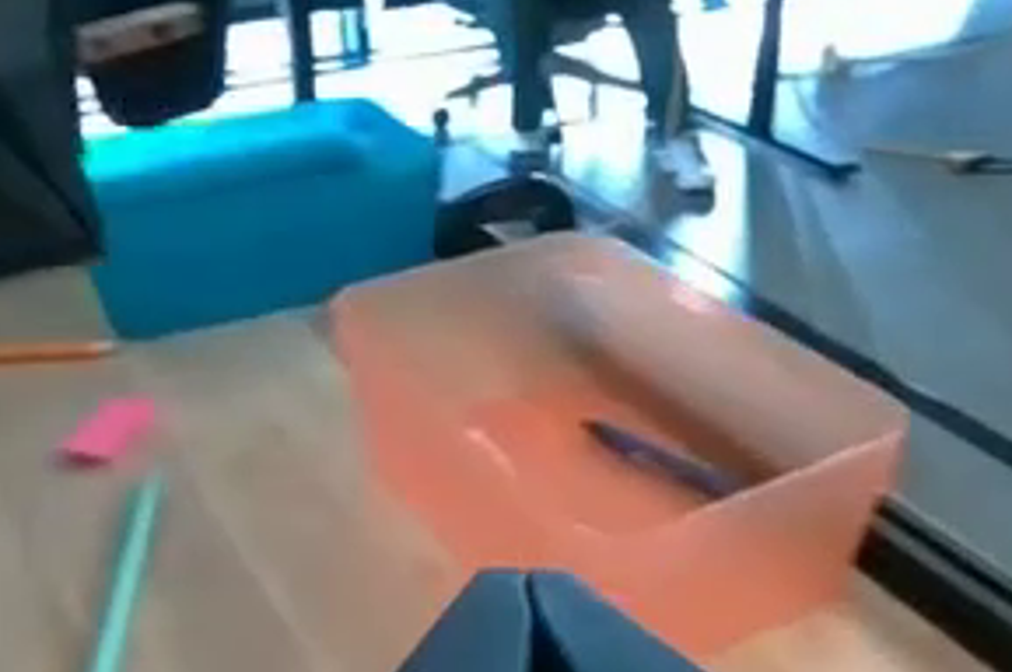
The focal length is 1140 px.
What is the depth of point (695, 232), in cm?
283.0
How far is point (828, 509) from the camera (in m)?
0.351
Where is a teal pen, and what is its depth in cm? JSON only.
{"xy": [131, 565], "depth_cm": 40.6}
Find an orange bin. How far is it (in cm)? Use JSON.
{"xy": [534, 337], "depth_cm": 49.8}
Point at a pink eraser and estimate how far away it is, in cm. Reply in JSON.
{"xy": [106, 435], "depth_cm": 48.4}
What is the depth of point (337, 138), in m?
0.664
